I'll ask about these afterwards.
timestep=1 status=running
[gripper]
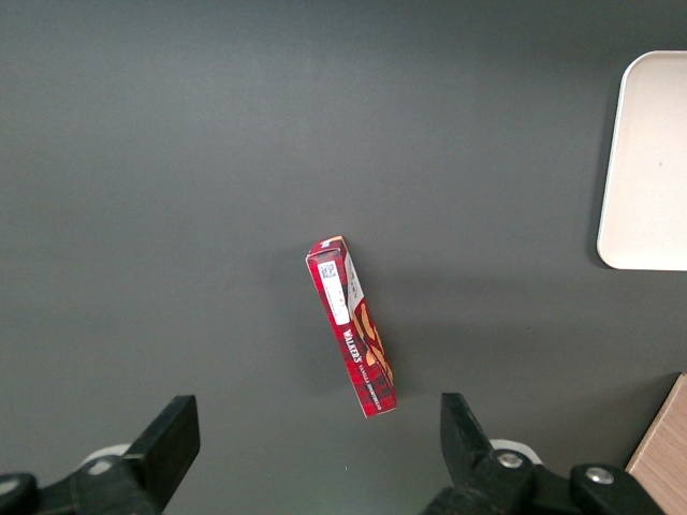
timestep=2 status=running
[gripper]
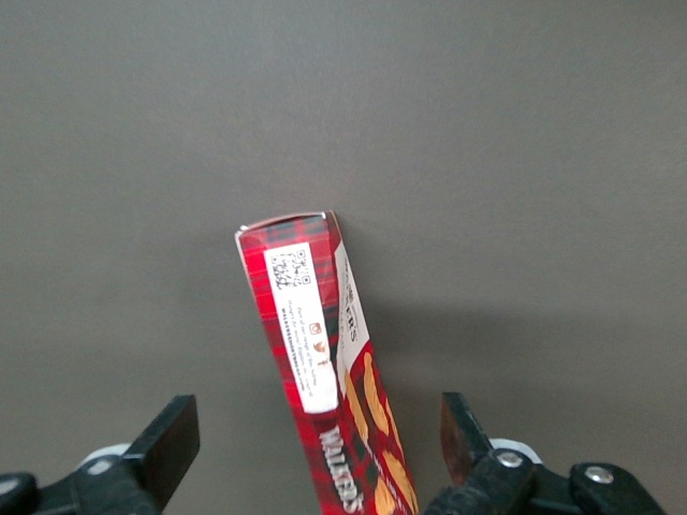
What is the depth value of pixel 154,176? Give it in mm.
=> 279
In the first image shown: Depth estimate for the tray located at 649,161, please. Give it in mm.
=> 526
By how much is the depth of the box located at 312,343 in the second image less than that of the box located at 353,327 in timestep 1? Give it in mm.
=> 307
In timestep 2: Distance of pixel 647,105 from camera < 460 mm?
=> Yes
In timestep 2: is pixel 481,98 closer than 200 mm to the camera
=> No
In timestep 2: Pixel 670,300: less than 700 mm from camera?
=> Yes
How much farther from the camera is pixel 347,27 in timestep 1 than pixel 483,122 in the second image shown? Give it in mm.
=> 238
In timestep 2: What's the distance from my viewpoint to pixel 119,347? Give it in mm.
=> 296
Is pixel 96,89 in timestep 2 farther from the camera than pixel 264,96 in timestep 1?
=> No
